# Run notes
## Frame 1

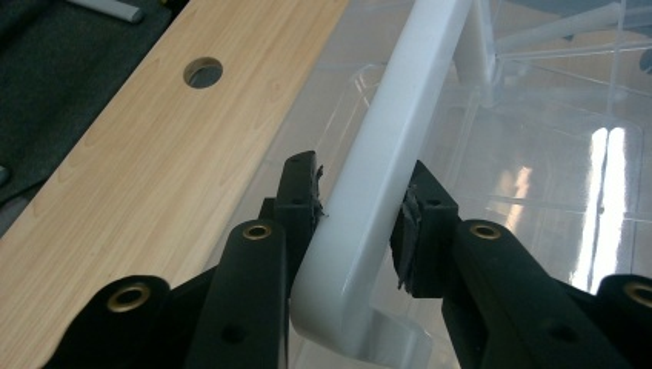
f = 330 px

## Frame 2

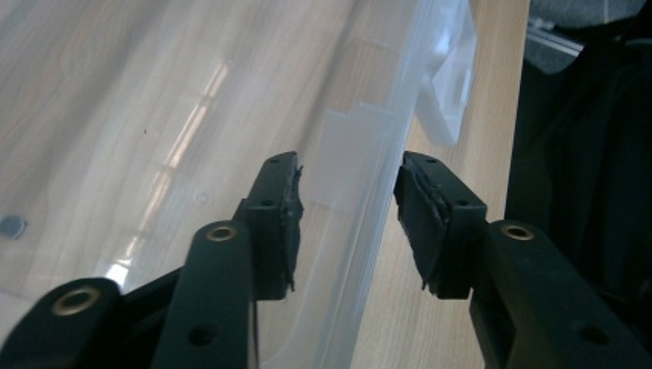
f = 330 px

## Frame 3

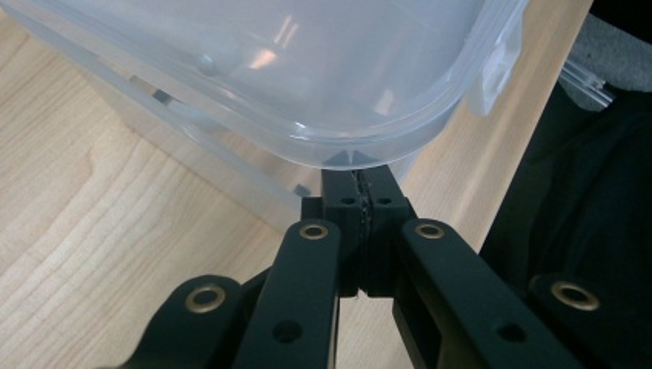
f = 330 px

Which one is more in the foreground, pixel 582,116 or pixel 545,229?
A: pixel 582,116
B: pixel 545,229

B: pixel 545,229

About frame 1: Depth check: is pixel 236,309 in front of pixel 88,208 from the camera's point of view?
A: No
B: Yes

B: Yes

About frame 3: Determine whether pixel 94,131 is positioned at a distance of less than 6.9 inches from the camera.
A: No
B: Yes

A: No

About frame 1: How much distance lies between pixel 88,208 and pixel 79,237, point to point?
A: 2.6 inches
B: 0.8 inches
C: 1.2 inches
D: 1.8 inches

C: 1.2 inches

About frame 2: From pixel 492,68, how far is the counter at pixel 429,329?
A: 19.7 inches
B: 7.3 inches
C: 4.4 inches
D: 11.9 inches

B: 7.3 inches

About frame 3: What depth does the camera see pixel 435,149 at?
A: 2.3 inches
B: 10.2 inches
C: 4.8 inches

B: 10.2 inches

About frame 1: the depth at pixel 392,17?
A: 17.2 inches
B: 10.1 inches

A: 17.2 inches

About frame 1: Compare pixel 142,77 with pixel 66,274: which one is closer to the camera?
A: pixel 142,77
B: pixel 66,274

B: pixel 66,274

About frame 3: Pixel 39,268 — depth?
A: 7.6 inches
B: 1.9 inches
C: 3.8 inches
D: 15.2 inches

A: 7.6 inches

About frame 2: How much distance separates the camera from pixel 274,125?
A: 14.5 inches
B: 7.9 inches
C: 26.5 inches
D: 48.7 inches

B: 7.9 inches

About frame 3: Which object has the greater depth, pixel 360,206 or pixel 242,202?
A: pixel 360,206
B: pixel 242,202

B: pixel 242,202

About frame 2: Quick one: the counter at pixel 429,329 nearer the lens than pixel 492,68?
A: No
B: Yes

B: Yes

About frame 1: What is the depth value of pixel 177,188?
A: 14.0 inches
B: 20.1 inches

A: 14.0 inches

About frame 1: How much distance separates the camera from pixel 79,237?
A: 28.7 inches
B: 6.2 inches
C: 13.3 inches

C: 13.3 inches

